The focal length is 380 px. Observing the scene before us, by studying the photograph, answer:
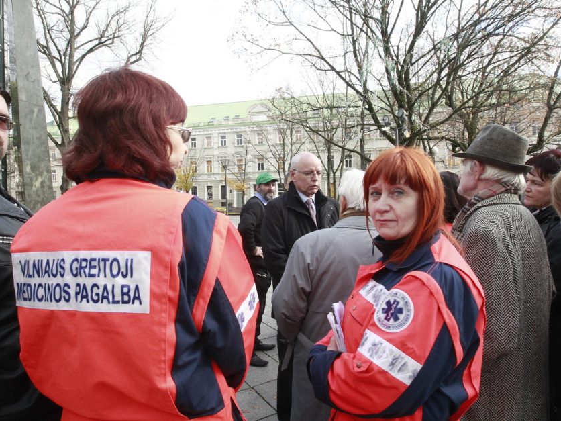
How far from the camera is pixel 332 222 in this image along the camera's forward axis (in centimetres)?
409

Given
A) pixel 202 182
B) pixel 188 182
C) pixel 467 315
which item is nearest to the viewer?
pixel 467 315

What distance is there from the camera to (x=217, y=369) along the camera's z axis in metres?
1.25

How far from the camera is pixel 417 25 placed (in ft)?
34.0

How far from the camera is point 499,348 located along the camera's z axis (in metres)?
1.78

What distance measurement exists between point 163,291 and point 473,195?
1926mm

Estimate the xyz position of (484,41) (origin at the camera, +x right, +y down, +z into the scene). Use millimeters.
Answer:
(5026, -4162, 9497)

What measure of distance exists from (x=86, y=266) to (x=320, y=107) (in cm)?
1201

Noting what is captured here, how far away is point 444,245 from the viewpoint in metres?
1.41

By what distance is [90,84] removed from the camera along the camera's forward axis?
1285mm

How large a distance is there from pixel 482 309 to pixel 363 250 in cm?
94

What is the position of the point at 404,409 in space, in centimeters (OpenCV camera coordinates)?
(39, 62, 120)

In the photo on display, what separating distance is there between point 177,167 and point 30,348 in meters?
0.76

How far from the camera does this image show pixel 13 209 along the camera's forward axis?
69.8 inches

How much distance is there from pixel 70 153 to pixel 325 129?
835 inches

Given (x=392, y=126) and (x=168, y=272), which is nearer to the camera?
(x=168, y=272)

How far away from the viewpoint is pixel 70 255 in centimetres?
112

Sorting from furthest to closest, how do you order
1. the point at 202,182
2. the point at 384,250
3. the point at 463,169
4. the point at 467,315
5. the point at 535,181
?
the point at 202,182, the point at 535,181, the point at 463,169, the point at 384,250, the point at 467,315

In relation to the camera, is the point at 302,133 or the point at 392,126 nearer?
the point at 392,126

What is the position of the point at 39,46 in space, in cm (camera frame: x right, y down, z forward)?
(-1032, -702, 1599)

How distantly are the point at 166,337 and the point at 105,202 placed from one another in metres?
0.45

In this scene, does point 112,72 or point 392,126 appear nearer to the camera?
point 112,72

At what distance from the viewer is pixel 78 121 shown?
1.27m
